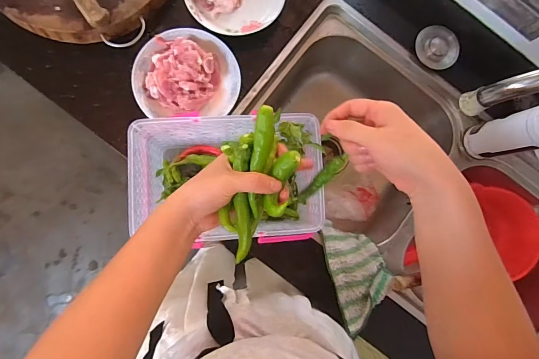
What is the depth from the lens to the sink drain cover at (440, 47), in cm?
66.5
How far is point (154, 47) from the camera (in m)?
0.564
